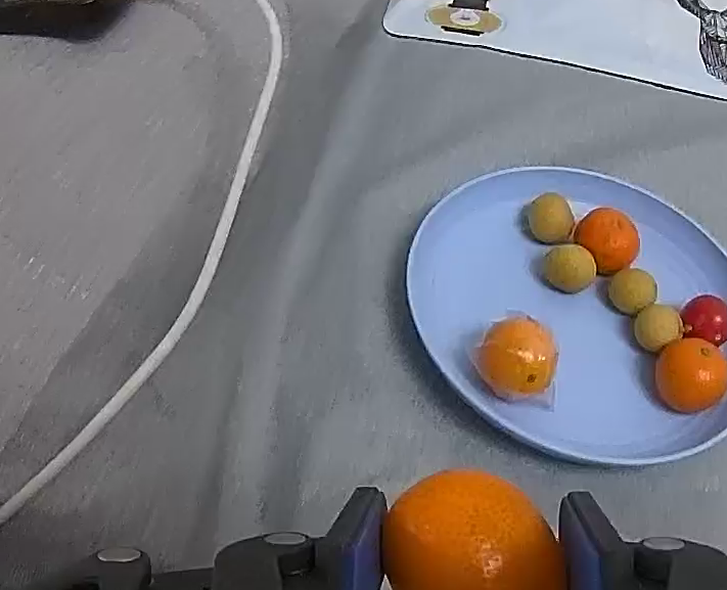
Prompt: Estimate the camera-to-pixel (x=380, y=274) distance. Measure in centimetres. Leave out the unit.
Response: 41.3

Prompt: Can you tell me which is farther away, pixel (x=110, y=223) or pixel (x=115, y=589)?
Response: pixel (x=110, y=223)

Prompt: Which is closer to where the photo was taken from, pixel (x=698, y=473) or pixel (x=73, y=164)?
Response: pixel (x=73, y=164)

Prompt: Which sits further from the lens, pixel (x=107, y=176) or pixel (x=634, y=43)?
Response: pixel (x=634, y=43)

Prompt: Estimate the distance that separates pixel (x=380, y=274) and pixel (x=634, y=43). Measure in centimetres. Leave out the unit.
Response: 35.5

